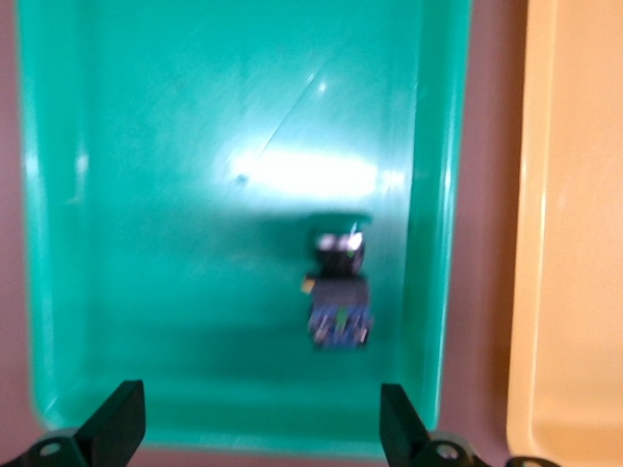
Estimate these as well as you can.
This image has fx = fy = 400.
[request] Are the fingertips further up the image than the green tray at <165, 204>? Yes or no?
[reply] No.
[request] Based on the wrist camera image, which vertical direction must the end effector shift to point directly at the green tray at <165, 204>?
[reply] Up.
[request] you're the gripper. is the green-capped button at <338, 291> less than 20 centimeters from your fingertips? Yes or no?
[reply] Yes
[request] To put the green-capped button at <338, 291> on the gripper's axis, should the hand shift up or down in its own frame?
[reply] It's up.
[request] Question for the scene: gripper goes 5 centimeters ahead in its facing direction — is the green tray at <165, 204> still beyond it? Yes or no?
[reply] Yes
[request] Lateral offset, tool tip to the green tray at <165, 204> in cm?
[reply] Maybe 7.0 centimeters left.
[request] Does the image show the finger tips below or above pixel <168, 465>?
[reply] In the image, the finger tips are above pixel <168, 465>.
